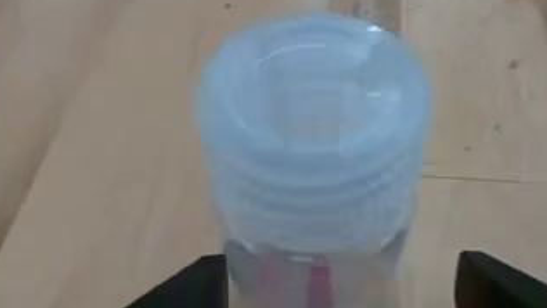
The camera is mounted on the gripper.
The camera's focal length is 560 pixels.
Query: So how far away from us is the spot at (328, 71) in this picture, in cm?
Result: 8.5 centimetres, roughly.
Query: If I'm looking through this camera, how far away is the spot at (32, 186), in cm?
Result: I'd estimate 14.7 centimetres.
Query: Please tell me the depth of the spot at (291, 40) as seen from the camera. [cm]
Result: Maybe 8.9 centimetres.
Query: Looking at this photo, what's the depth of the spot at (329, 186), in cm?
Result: 7.8 centimetres, roughly.
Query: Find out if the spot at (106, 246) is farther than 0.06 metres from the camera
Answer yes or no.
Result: yes
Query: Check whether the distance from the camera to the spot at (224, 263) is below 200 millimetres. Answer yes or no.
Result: yes
